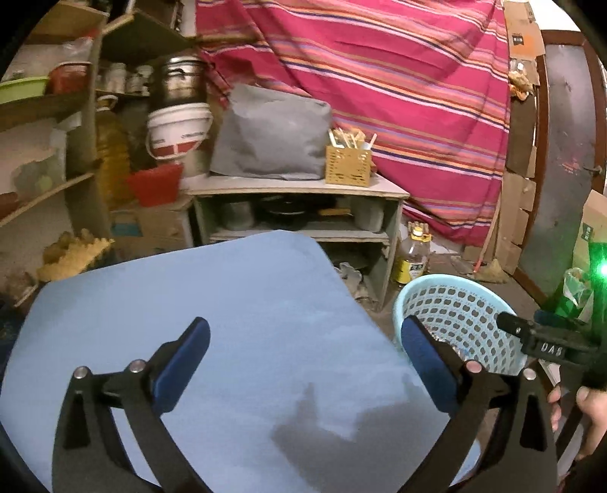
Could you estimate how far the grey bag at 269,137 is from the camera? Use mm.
754
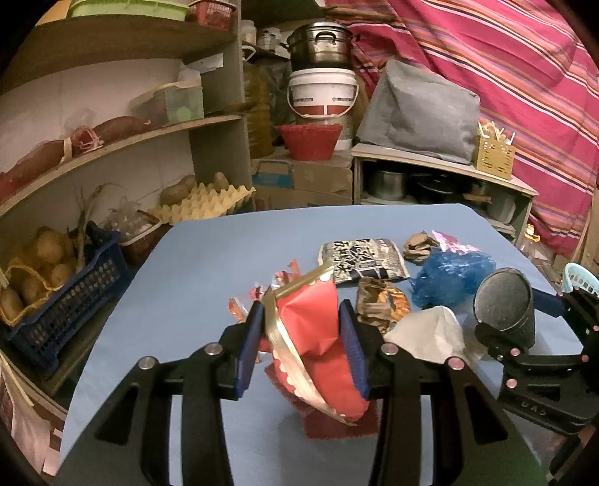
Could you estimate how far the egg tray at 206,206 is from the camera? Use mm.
664
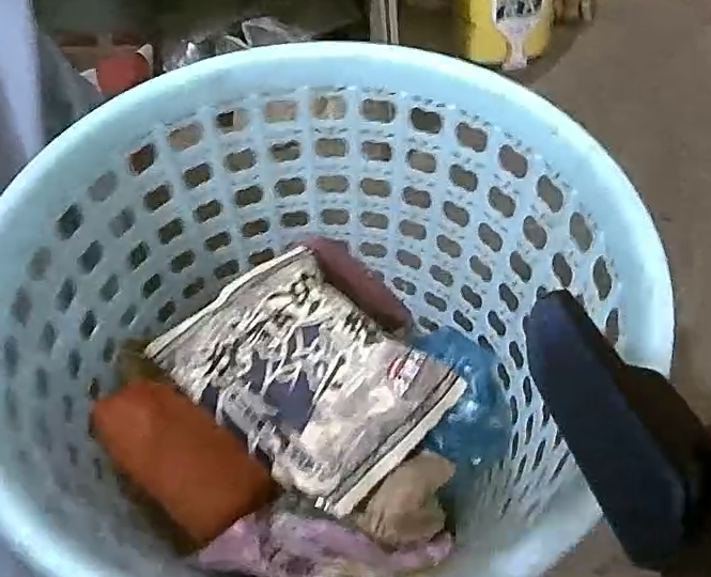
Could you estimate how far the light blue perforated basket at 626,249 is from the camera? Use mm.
229
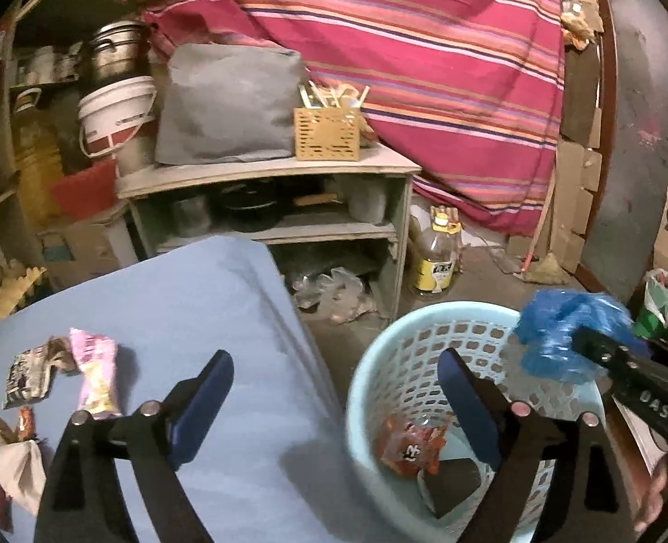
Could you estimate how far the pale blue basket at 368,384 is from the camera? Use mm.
204
